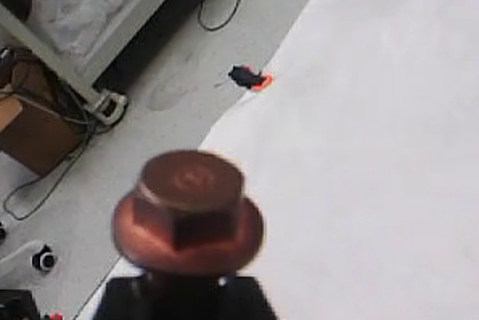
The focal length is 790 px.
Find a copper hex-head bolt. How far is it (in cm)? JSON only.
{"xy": [188, 222], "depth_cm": 9.3}
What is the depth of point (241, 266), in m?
0.096
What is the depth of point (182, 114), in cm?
242.2
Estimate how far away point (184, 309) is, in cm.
10.0
